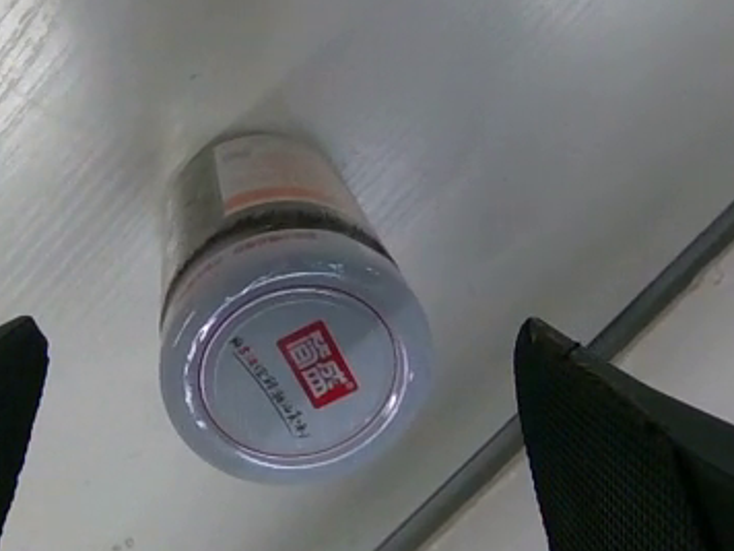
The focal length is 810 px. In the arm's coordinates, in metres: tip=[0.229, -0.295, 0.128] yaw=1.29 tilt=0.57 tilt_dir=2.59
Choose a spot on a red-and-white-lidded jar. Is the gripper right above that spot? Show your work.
Red-and-white-lidded jar: at (291, 372)
Spot straight below the gripper: (262, 285)
Offset right in the image: about 0.006 m
Offset up in the image: about -0.021 m
Image right, in the arm's axes = (cos(yaw), sin(yaw)) = (cos(1.29), sin(1.29)) = (0.277, 0.961)
Image up, in the arm's axes = (-sin(yaw), cos(yaw)) = (-0.961, 0.277)
Move = offset right * image right + offset up * image up = 0.006 * (0.277, 0.961) + (-0.021) * (-0.961, 0.277) = (0.022, 0.000) m
Target = tip + move = (0.229, -0.295) + (0.022, 0.000) = (0.251, -0.295) m
Distance to move = sqrt(0.022^2 + 0.000^2) = 0.022 m
Lined up (within 0.02 m)? 0.022 >= 0.02, so no
